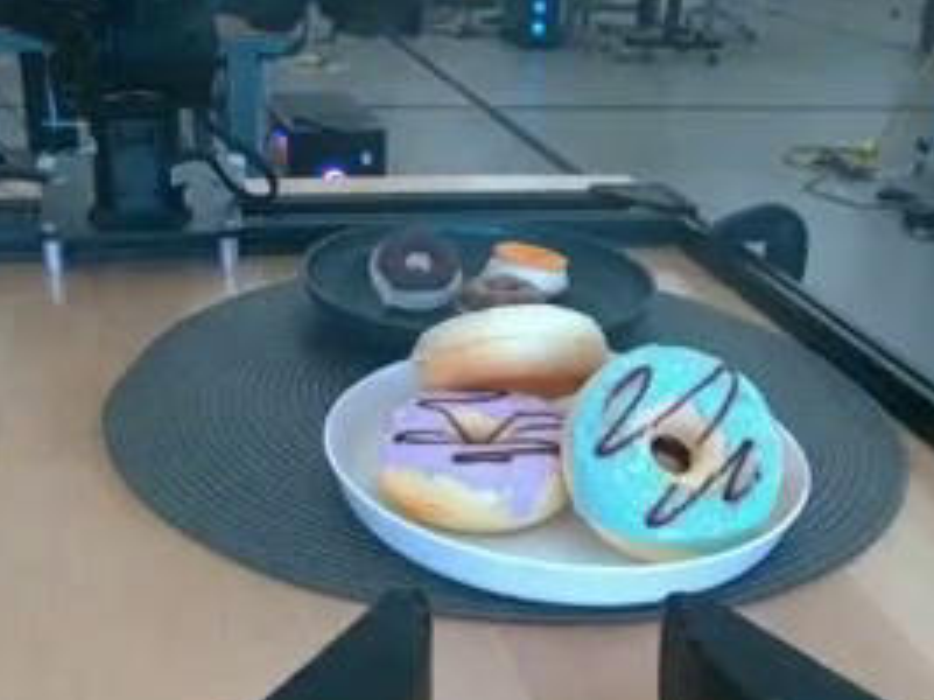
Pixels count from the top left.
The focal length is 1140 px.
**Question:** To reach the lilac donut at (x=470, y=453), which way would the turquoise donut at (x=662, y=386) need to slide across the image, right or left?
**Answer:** Left.

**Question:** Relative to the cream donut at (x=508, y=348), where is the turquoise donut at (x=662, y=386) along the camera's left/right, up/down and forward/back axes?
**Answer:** Right by 2.1 inches, then down by 0.8 inches, then back by 2.1 inches.

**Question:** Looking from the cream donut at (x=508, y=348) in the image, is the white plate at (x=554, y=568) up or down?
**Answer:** Down.

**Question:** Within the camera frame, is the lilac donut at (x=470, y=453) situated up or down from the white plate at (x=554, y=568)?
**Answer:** Up.

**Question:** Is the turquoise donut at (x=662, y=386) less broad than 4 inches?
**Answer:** Yep.

